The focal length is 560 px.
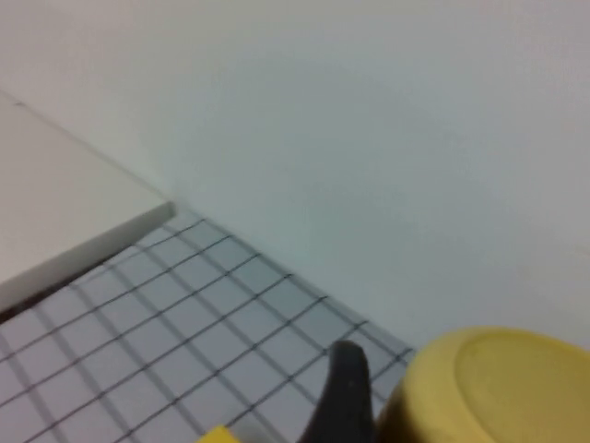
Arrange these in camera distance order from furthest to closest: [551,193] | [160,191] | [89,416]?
[160,191], [89,416], [551,193]

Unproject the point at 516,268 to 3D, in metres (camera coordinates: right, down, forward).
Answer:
(0.139, 0.024, 0.342)

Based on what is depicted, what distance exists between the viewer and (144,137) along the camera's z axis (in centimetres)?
60.8

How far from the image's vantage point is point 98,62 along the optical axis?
1.951ft

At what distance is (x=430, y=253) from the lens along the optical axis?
0.386 meters

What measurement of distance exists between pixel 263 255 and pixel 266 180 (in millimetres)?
97

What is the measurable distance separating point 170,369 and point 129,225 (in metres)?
0.215

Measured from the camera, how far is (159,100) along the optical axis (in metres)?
0.546

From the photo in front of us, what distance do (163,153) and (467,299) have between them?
35.7 centimetres

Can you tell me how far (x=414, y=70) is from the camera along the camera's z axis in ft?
1.058

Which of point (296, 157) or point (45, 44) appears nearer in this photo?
point (296, 157)

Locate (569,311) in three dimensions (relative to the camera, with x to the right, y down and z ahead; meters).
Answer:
(0.165, 0.049, 0.330)

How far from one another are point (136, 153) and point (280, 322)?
0.286m

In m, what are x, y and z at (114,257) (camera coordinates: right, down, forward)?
(-0.176, 0.030, 0.568)

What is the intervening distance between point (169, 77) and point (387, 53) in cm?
25.0

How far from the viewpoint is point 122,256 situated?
1.870ft

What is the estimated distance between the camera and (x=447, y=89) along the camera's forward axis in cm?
31.4

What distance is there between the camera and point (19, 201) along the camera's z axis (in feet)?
2.139

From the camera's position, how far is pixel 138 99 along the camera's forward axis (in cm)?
57.4

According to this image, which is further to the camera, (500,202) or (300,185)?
(300,185)

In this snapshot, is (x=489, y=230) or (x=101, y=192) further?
(x=101, y=192)

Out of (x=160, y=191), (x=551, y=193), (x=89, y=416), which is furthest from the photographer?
(x=160, y=191)

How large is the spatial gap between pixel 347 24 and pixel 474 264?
0.172 m
